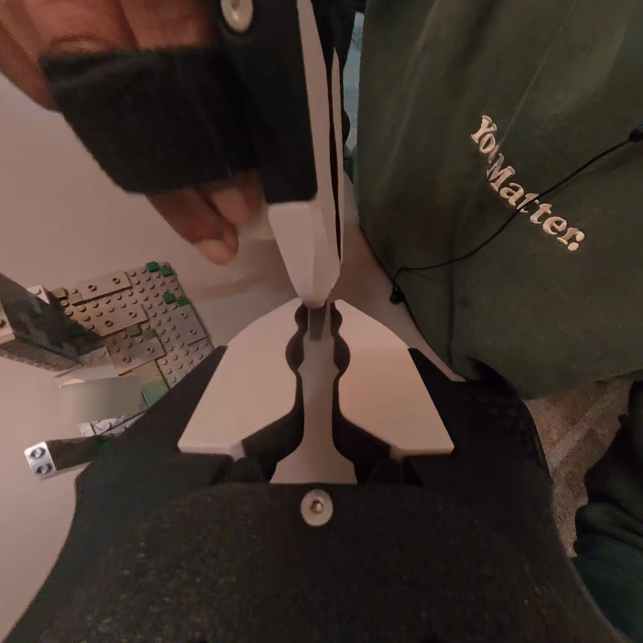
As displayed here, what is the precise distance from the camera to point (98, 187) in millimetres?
244

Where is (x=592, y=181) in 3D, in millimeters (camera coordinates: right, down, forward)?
(166, -86, 166)

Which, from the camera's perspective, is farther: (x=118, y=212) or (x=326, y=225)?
(x=118, y=212)

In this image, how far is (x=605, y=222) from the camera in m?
0.17

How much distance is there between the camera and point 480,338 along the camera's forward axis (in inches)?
9.31

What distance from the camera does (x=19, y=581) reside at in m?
0.15

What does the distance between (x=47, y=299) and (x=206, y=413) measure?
207mm

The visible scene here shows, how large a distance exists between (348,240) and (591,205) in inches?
7.95

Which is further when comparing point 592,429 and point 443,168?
point 592,429

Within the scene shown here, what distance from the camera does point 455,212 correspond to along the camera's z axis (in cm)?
23.5

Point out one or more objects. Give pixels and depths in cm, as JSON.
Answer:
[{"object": "grey lego build", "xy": [139, 323], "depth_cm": 21.6}, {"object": "small dark grey lego plate", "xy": [315, 325], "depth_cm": 14.0}]

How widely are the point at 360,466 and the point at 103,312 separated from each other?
0.23 m

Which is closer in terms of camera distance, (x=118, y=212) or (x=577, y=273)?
(x=577, y=273)

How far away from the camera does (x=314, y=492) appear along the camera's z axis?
0.05m

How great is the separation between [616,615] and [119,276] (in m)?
0.40

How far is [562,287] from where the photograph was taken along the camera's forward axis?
0.631 feet

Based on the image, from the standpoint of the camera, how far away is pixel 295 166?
6.7cm

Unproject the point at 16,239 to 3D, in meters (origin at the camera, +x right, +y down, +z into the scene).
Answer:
(-0.237, -0.064, 0.210)
